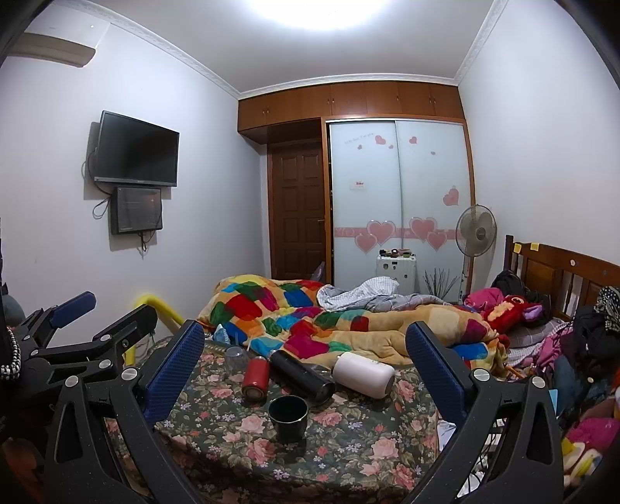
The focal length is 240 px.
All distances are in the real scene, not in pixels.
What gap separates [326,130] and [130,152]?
1.86 metres

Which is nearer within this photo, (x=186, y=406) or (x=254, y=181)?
(x=186, y=406)

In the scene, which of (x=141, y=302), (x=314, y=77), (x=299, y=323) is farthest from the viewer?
(x=314, y=77)

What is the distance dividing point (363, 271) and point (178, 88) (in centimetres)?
247.7

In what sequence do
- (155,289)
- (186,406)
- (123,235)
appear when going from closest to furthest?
(186,406) → (123,235) → (155,289)

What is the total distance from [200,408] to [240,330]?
496mm

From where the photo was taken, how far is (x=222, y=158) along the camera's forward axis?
226.4 cm

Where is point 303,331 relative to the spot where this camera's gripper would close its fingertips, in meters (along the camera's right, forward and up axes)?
(0.004, 0.809, -0.266)

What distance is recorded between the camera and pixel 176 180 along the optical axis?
157.2 centimetres

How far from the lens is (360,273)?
7.881 feet

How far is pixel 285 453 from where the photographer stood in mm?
338

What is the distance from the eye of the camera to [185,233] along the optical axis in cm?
180.5

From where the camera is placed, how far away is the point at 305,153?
295.3 cm

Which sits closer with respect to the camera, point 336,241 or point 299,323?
point 299,323

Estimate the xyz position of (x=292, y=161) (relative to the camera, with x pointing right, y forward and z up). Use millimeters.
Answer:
(-132, 3022, 1265)

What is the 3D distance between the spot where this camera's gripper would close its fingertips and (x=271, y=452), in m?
0.40

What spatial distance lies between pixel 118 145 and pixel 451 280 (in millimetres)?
2980

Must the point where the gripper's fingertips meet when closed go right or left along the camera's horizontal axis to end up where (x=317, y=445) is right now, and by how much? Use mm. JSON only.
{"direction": "right", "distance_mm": 28}

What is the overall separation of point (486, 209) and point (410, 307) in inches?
51.58

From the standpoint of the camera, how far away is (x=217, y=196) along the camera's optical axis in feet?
7.34

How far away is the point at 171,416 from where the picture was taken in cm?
40.4

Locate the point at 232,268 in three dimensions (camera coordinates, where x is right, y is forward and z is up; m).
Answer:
(-0.761, 2.538, -0.124)

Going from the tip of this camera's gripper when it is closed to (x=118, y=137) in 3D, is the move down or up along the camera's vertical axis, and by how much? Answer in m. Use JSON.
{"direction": "up", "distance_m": 0.758}

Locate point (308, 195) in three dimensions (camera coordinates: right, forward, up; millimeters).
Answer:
(77, 3023, 779)

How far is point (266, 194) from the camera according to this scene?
3.18 meters

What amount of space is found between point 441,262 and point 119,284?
2715mm

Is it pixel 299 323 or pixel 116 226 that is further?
pixel 116 226
